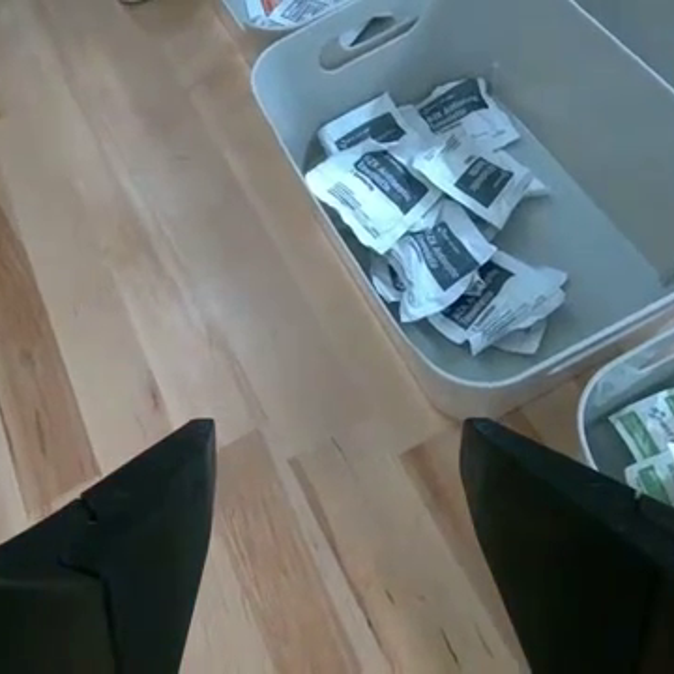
**The tray at <671, 130> - up or down from the gripper axis in the wrist image?**
up

**can u tell if the tray at <671, 130> is left or right of gripper**
right

**How far must the end effector move forward until its tips are level with the tray at <671, 130>?**
15.8 cm

